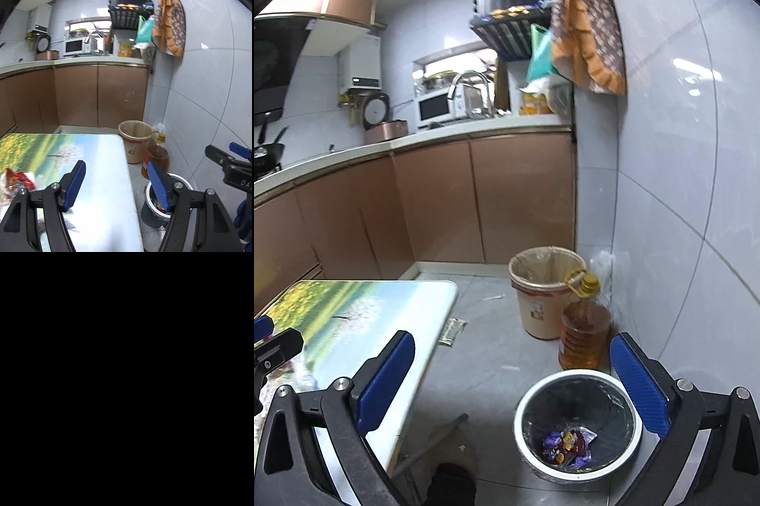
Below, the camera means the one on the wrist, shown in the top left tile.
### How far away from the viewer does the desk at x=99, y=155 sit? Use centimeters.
35.5

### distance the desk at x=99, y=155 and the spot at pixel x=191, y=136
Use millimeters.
486

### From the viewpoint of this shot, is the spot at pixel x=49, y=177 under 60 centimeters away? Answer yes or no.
Yes

